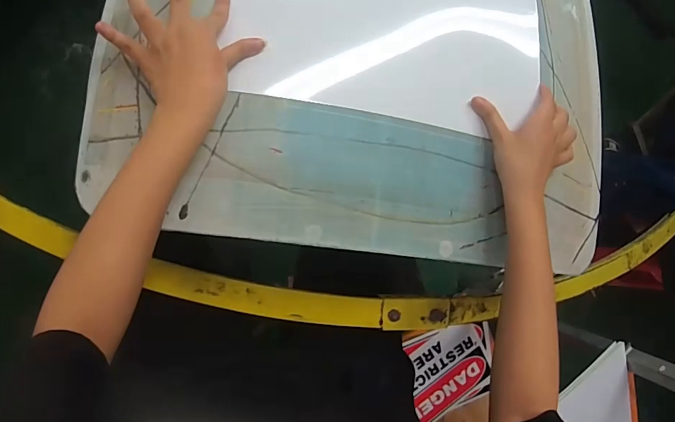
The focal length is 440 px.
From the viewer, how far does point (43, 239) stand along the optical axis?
1.540 ft

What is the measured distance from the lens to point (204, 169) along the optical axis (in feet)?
1.27

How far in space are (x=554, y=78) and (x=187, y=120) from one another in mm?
429

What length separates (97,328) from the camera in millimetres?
277

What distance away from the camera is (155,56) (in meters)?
0.33

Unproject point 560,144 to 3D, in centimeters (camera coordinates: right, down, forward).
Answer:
(23.8, -7.3, 42.0)

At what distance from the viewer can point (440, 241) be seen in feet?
1.52

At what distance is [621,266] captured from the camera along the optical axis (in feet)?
2.29

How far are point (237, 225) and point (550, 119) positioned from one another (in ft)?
1.11

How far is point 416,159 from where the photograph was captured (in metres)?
0.44

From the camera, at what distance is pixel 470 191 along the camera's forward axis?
0.47 meters

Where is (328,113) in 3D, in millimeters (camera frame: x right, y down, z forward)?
(-7, -93, 411)

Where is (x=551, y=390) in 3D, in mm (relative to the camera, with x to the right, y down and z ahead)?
(210, 161, 356)

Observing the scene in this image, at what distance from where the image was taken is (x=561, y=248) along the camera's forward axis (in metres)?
0.49
